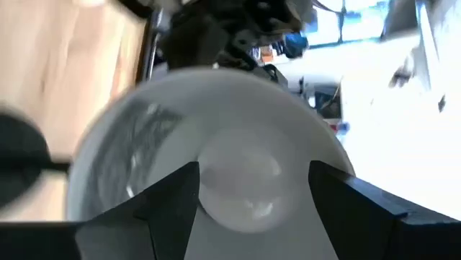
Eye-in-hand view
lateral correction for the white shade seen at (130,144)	Left
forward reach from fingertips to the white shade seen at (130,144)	1.2 cm
